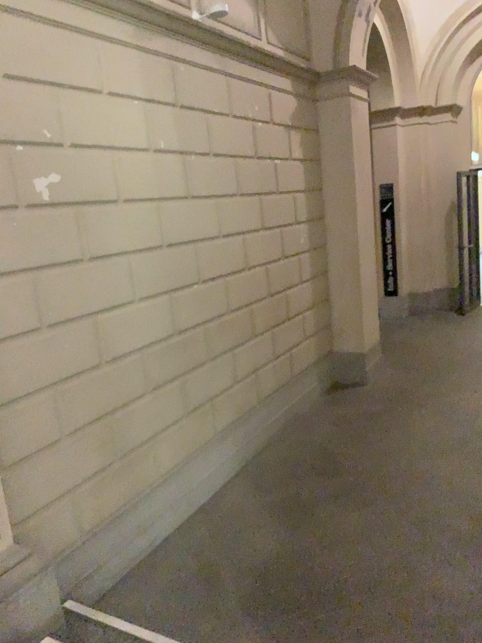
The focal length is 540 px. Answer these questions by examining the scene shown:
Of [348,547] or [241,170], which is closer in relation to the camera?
[348,547]

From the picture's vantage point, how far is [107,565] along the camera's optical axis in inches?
116

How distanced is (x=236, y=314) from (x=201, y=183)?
1017mm

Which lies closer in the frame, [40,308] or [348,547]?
[40,308]

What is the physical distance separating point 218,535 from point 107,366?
4.18 ft

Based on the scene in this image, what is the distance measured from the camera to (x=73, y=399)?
2691 mm

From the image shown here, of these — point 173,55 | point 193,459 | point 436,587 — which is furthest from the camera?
point 193,459

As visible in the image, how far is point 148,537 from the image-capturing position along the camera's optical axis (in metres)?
3.24

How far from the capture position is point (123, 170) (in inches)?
117

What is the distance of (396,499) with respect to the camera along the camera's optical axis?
3465 mm

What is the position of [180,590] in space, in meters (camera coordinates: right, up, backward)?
(-0.32, -1.42, -2.83)

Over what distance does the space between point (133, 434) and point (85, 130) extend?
1.67 m

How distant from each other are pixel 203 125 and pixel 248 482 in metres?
2.53

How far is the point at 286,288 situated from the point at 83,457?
8.57 ft

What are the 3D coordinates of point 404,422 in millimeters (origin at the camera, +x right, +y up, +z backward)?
(1400, -883, -4641)

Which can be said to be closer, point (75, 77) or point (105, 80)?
point (75, 77)

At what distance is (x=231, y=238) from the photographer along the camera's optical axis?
13.1 feet

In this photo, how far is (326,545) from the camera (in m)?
3.09

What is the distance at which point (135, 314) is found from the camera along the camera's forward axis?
3094mm

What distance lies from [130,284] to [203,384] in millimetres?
1011

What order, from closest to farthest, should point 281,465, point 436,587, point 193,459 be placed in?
1. point 436,587
2. point 193,459
3. point 281,465

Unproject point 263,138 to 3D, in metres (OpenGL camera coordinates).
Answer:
(0.18, 1.50, -4.43)

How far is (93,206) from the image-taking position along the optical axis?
2.79m
